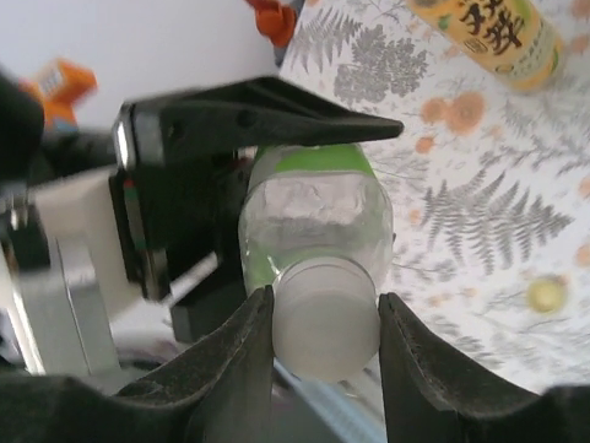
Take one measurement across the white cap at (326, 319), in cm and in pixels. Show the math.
Real size ≈ 3.6 cm
Edges: (326, 257), (326, 379)
Size in the image = 379 - 257 = 122 px
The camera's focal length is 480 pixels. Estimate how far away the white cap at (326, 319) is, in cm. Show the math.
Distance = focal length × real size / size in the image = 480 × 3.6 / 122 = 14.2 cm
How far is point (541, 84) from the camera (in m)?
0.438
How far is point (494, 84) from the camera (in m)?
0.487
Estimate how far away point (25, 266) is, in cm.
14.4
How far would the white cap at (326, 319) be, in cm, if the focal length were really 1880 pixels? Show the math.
Distance = focal length × real size / size in the image = 1880 × 3.6 / 122 = 55.5 cm
